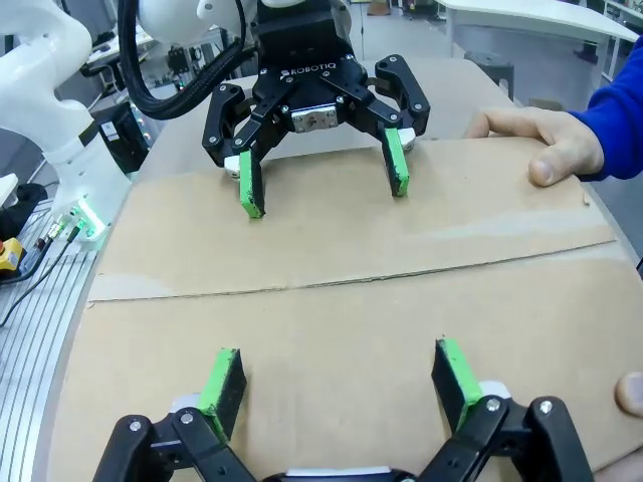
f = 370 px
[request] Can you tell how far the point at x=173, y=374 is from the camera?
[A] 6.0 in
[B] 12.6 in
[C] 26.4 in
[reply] A
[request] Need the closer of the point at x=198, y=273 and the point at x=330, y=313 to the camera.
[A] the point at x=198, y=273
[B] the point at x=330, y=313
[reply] B
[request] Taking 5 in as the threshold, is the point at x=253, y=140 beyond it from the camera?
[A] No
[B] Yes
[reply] B
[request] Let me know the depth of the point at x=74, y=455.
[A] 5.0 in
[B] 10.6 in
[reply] A
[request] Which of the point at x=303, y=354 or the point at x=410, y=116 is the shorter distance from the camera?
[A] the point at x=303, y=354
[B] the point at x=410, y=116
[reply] A
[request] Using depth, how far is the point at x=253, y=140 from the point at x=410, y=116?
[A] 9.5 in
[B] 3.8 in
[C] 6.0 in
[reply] B
